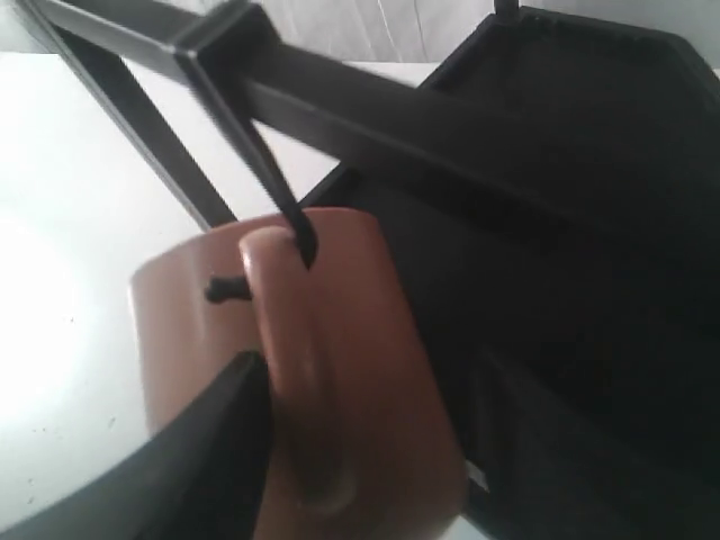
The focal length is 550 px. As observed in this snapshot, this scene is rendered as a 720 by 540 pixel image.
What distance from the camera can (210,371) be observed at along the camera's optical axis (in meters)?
0.120

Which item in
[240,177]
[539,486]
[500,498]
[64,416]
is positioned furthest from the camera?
[240,177]

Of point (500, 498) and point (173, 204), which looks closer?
point (500, 498)

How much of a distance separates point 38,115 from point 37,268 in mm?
325

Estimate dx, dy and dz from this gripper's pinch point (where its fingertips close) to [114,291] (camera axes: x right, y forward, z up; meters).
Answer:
(-0.236, 0.416, -0.010)

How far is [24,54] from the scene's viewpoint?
3.156 feet

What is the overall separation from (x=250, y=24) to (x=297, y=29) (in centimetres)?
76.7

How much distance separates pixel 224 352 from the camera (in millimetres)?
121

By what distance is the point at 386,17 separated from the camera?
71.2 centimetres

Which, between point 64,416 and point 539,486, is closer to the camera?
point 539,486

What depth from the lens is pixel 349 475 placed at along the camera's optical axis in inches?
4.32

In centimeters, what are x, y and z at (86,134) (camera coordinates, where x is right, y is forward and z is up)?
(-35.7, 73.3, 14.7)

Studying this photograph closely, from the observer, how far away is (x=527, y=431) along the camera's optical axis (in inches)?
3.34

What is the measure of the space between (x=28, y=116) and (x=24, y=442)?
54.1 cm

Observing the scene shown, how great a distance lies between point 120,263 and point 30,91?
48.0 cm

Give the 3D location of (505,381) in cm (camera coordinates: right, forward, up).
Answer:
(2.6, 9.7, -2.4)

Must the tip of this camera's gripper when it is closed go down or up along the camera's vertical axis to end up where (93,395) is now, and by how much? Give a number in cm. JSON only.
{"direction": "down", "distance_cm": 9.0}

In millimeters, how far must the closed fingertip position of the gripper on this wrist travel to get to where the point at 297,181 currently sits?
449

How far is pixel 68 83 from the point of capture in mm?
840

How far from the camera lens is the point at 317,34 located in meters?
0.794

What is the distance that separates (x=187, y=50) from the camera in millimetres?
98

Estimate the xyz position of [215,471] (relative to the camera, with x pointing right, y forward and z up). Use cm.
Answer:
(-2.2, 8.4, -3.4)

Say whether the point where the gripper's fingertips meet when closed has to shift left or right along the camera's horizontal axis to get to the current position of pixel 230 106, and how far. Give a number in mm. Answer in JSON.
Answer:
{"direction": "left", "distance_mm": 25}

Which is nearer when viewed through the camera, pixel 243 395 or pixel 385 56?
pixel 243 395

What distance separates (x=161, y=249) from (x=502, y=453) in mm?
506

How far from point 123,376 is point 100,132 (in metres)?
0.388

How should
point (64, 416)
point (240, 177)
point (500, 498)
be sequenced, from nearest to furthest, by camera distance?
point (500, 498) < point (64, 416) < point (240, 177)
